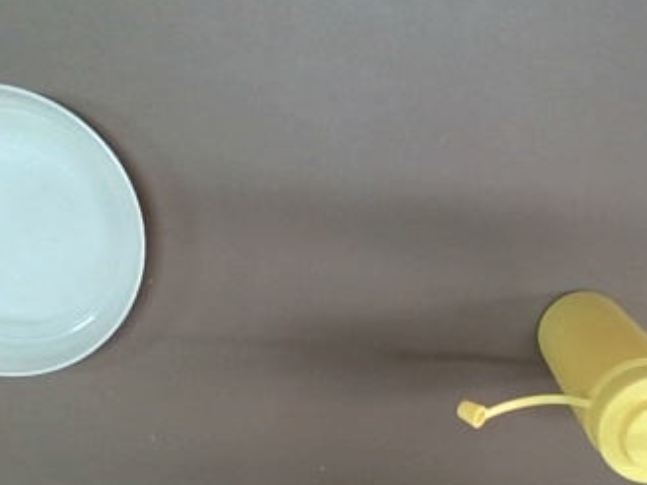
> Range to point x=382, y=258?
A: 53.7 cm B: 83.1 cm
A
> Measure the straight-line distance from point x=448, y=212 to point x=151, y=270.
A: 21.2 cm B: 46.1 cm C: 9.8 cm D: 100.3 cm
A
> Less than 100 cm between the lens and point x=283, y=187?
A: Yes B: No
A
